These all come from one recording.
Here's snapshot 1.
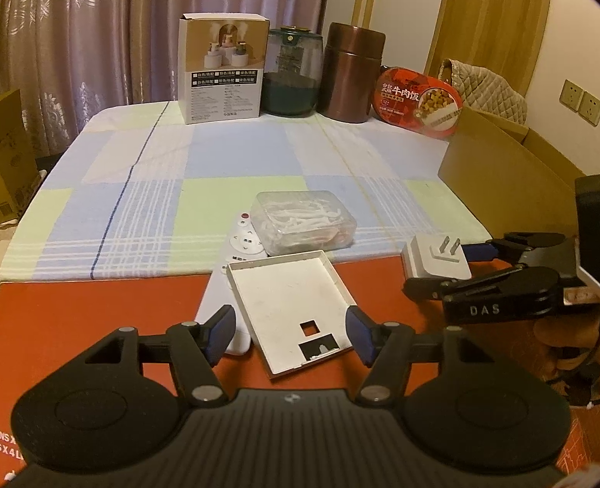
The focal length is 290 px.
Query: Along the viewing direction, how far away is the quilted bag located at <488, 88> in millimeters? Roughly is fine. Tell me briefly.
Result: Somewhere near 590 mm.
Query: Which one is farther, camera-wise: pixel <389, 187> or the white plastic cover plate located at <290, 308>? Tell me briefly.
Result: Looks like pixel <389, 187>.
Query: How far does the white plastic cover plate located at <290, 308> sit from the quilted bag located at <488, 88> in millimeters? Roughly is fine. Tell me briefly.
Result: About 815 mm, straight-line.
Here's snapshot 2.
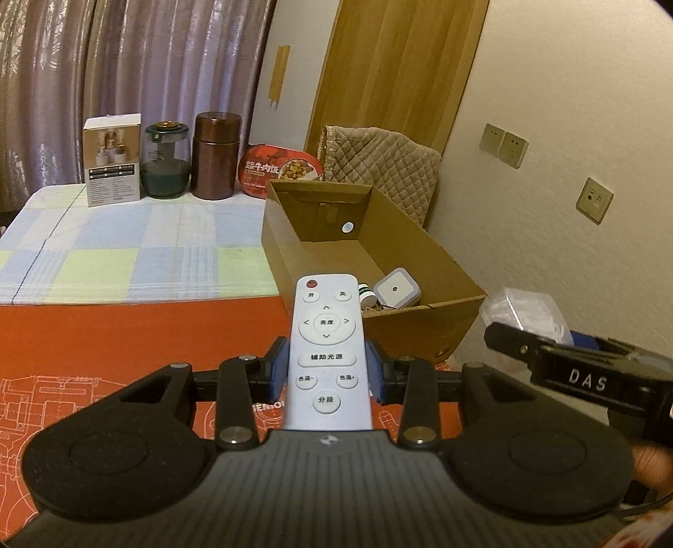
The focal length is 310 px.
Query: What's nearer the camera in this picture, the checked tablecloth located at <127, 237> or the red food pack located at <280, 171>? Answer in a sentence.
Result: The checked tablecloth is in front.
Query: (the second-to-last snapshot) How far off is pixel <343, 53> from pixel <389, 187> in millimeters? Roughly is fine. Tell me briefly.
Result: About 280 mm, straight-line.
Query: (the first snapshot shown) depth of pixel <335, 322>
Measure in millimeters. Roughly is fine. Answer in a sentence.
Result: It's about 208 mm away.
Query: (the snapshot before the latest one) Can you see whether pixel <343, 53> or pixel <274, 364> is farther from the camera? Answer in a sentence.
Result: Pixel <343, 53> lies farther out.
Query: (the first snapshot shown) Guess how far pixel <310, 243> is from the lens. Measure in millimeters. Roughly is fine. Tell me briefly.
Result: Maybe 247 mm.
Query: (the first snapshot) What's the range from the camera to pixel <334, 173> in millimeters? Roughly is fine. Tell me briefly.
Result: 371 mm, roughly.
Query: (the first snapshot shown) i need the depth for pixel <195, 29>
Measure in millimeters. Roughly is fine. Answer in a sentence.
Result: The camera is 316 mm from pixel <195, 29>.
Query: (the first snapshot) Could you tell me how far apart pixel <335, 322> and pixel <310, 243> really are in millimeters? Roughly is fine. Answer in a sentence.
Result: It comes to 73 mm.
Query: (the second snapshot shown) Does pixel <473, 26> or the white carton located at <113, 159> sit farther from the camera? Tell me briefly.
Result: pixel <473, 26>
